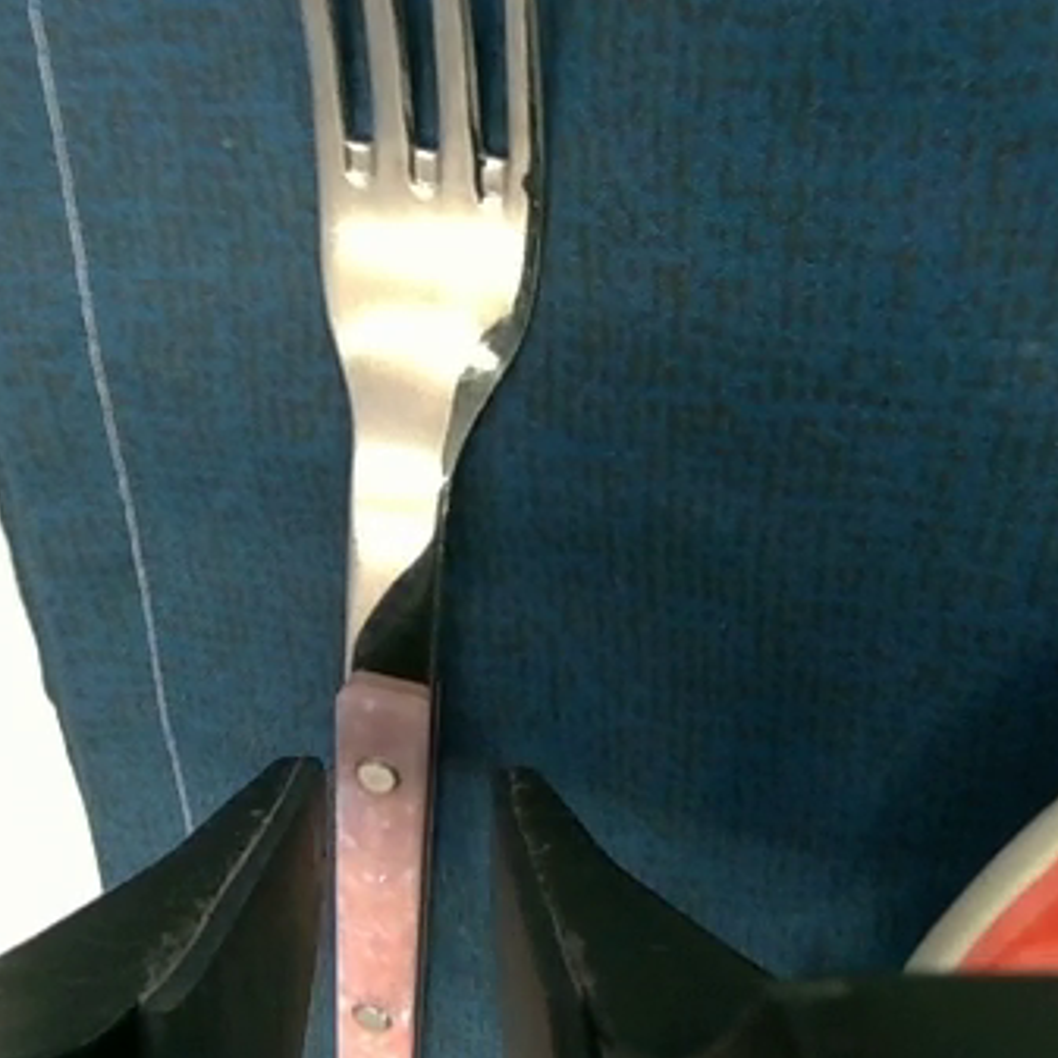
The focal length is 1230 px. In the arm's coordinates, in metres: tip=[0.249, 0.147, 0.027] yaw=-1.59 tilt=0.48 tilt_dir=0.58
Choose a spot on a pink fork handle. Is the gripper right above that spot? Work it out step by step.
Pink fork handle: pixel (384, 711)
Spot straight below the gripper: (421, 764)
Gap right in the image ≈ -0.005 m
Gap up in the image ≈ 0.008 m
Image right, in the arm's axes = (cos(yaw), sin(yaw)) = (cos(-1.59), sin(-1.59)) = (-0.019, -1.000)
Image up, in the arm's axes = (-sin(yaw), cos(yaw)) = (1.000, -0.019)
Move = gap right · image right + gap up · image up = -0.005 · (-0.019, -1.000) + 0.008 · (1.000, -0.019) = (0.008, 0.005) m
New position = tip + move = (0.249, 0.147) + (0.008, 0.005) = (0.257, 0.152) m
Length of the move = √(0.008² + 0.005²) = 0.009 m
Lined up (within 0.02 m)? 0.009 < 0.02, so yes
